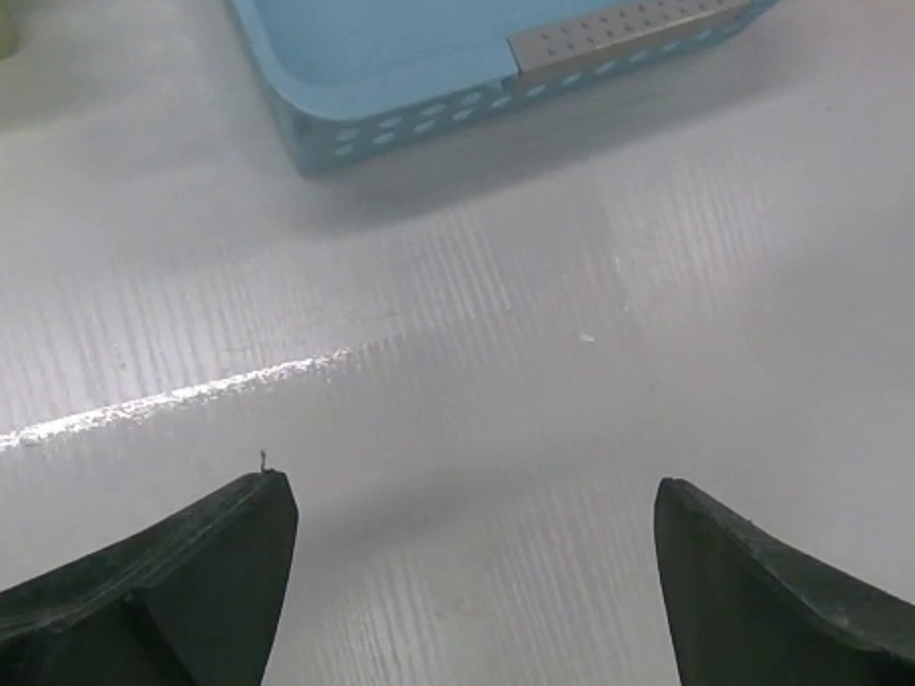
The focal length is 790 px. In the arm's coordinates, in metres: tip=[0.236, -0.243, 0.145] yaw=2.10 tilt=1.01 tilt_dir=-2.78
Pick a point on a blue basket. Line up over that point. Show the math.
Blue basket: pixel (397, 30)
Going straight down, the gripper lands at: (383, 479)
Error right in the picture: about 0.002 m
Error up in the picture: about 0.166 m
Picture right, in the arm's axes = (cos(yaw), sin(yaw)) = (cos(2.10), sin(2.10)) = (-0.505, 0.863)
Picture up, in the arm's axes = (-sin(yaw), cos(yaw)) = (-0.863, -0.505)
Move = error right * picture right + error up * picture up = 0.002 * (-0.505, 0.863) + 0.166 * (-0.863, -0.505) = (-0.144, -0.082) m
Target = tip + move = (0.236, -0.243) + (-0.144, -0.082) = (0.092, -0.325) m
Length of the move = sqrt((-0.144)^2 + (-0.082)^2) = 0.166 m
Lined up before moving (within 0.02 m)? 0.166 >= 0.02, so no
